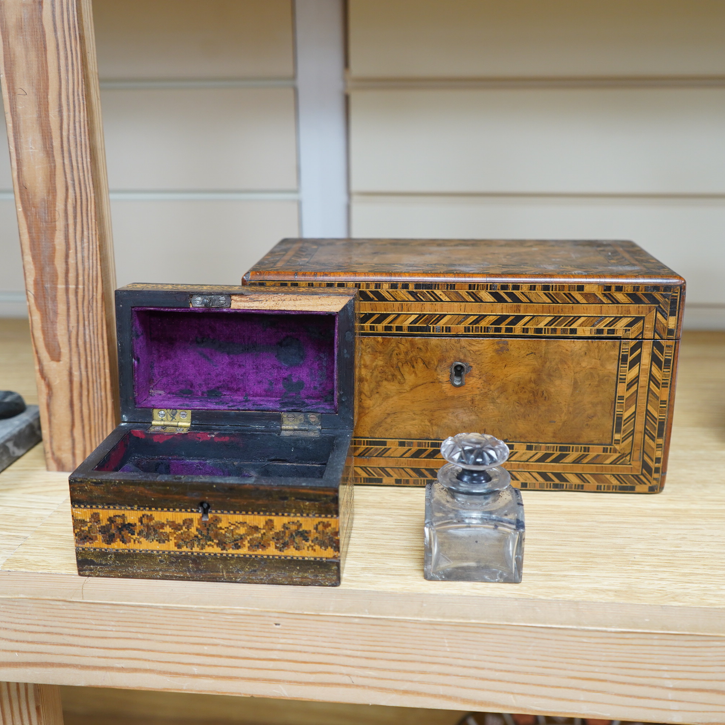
How far away does the open box lid sit from the point where this was shot (meters)?
Answer:
0.566 m
How far back from the lens is the inlaid wooden box at x=504, y=353 (meters)?
Answer:
0.551 m
What's the camera's distance to the spot at x=206, y=450 (meters)?
Answer:
0.547 m
How far does the camera sit from the spot at x=10, y=584 (meters)?
Answer:
0.491 m
What's the distance to the spot at x=255, y=446 from the camera position (meters)?
Answer:
0.545 m
depth from camera for the spot at x=157, y=363
Report lengths in meters.
Answer:
0.563 m
